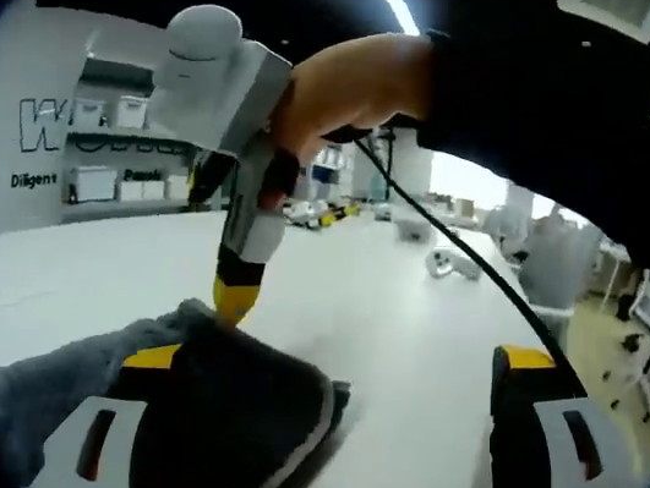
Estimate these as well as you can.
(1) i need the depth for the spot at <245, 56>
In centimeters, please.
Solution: 10 centimeters.
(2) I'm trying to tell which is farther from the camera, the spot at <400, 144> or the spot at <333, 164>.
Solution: The spot at <400, 144>.
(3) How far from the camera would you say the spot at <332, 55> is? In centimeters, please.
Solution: 12 centimeters.
